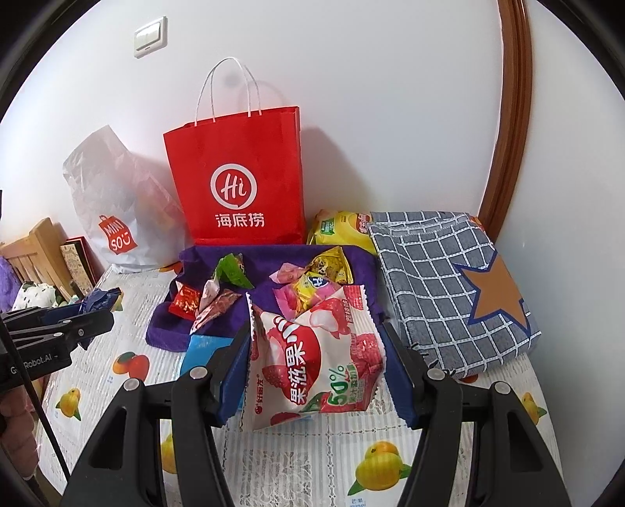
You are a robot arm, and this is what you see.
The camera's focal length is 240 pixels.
[INFO] closest between the spot at pixel x=193, y=144 and the spot at pixel x=453, y=180: the spot at pixel x=193, y=144
[INFO] camera-to-spot at pixel x=399, y=263 distance: 0.366m
[INFO] farther object (the spot at pixel x=417, y=172 | the spot at pixel x=294, y=296): the spot at pixel x=417, y=172
[INFO] the spot at pixel x=479, y=141 rearward offset from the spot at pixel x=197, y=383: 0.344m
[INFO] the spot at pixel x=197, y=383 distance from the spot at pixel x=193, y=144: 0.375m
[INFO] measured distance the spot at pixel x=479, y=141 to the spot at pixel x=453, y=180: 0.122m
